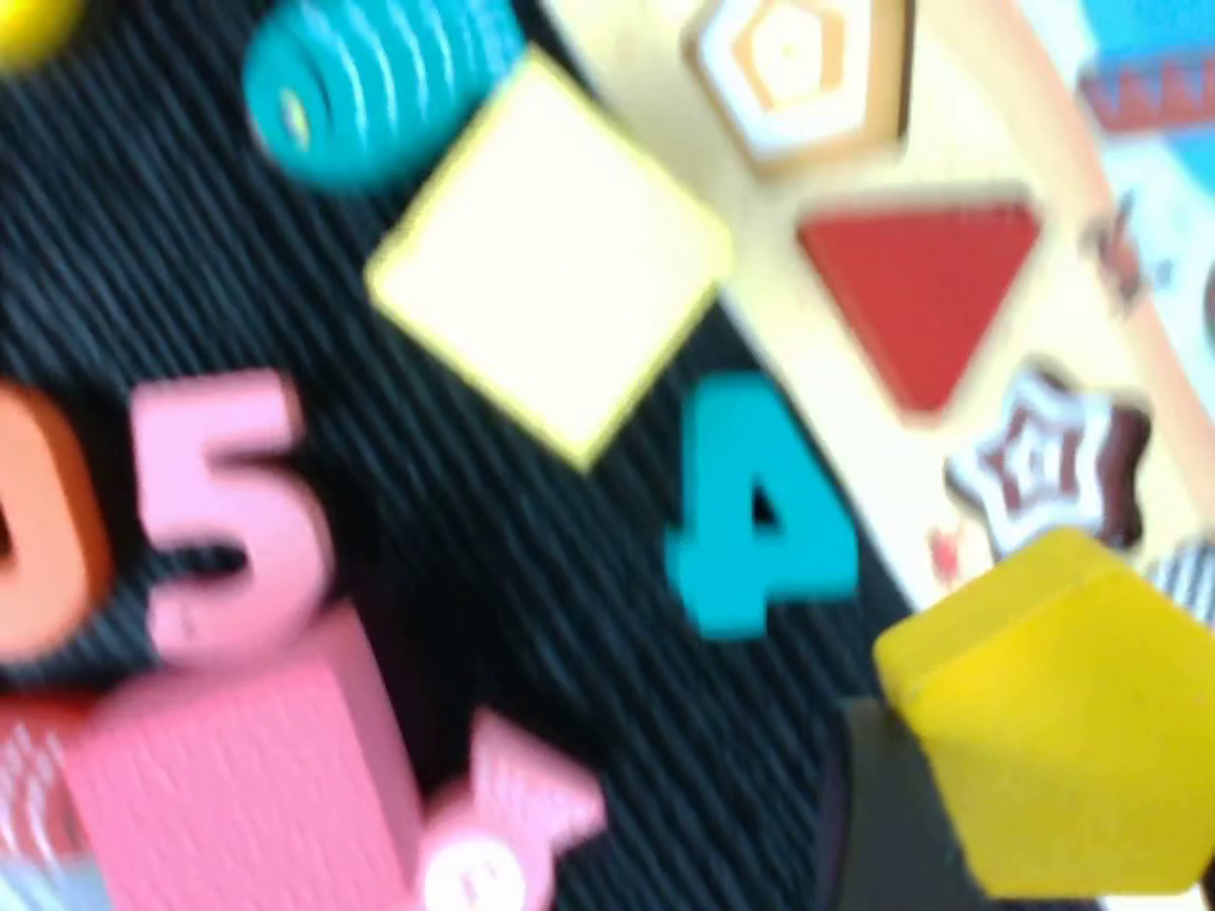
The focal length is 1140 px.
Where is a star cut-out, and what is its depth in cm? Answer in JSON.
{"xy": [1045, 462], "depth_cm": 18.4}
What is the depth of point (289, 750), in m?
0.152
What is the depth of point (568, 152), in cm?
15.1
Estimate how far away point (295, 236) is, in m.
0.181
